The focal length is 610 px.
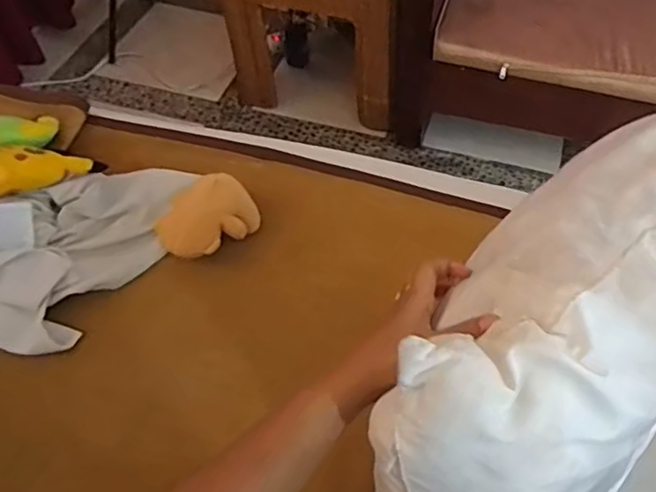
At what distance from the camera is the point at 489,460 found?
37.7 cm

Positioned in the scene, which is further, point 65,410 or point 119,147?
point 119,147

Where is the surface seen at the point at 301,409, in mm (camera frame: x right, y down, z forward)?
(-16, 120, 459)

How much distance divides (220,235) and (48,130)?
1.082ft

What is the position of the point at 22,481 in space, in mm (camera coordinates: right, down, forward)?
(-312, 248, 712)

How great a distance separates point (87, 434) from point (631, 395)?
0.595 m

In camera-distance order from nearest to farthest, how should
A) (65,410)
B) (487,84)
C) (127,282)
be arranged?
1. (65,410)
2. (127,282)
3. (487,84)

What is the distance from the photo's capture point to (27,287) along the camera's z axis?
31.61 inches

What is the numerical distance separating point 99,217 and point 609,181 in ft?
2.162

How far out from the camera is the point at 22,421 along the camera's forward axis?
2.435 ft

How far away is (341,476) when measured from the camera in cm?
62.7

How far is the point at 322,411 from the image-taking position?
1.499 ft

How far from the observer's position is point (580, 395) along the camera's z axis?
37.9 cm

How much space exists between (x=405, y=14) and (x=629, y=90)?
0.555 metres

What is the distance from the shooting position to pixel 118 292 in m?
0.830

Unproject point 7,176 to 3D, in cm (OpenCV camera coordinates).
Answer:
(-38.8, -8.6, 84.6)

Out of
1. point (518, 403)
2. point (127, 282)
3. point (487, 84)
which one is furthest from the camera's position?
point (487, 84)

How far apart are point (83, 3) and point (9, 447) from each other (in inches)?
70.21

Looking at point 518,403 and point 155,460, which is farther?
point 155,460

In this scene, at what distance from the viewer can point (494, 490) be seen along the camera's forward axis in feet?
1.272

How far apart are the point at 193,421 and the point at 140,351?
107 mm

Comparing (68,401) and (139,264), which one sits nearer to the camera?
(68,401)

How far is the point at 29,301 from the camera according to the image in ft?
2.623
